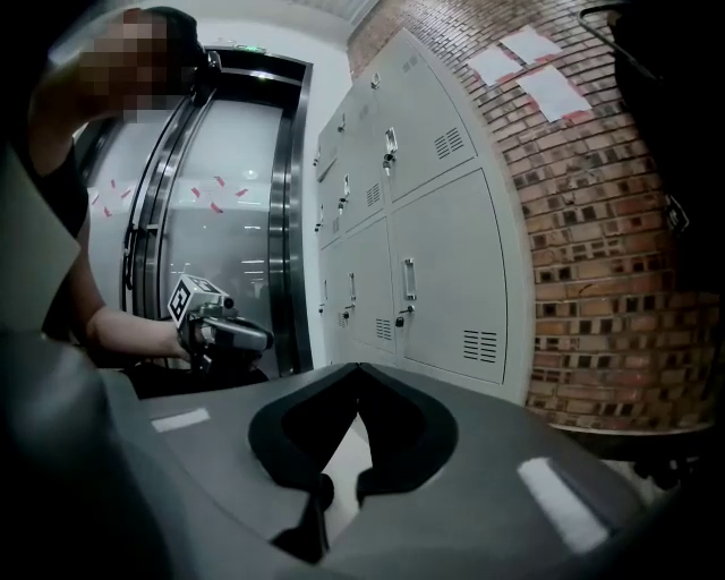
camera-to-lockers near (442, 284) distance: 36 centimetres
which farther pixel (502, 358) or pixel (441, 344): Pixel (441, 344)
distance camera to pixel (468, 297): 32 centimetres
the lockers near (442, 284) ↔ pixel (444, 197) distance: 20 centimetres
pixel (364, 357) distance from viewpoint: 62 centimetres
pixel (407, 358) z-depth: 45 centimetres
point-to-point distance pixel (407, 358)–pixel (502, 358): 25 centimetres
pixel (451, 137) / pixel (468, 297) distance: 38 centimetres
